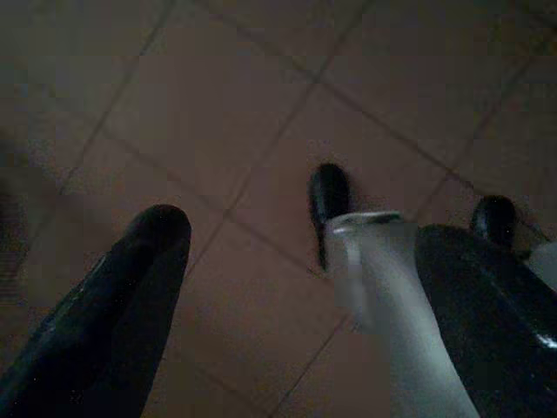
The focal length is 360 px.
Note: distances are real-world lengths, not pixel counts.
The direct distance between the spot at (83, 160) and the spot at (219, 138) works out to 0.288 metres.
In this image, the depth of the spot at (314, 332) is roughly 0.681 metres.
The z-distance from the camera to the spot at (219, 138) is 0.659 metres.
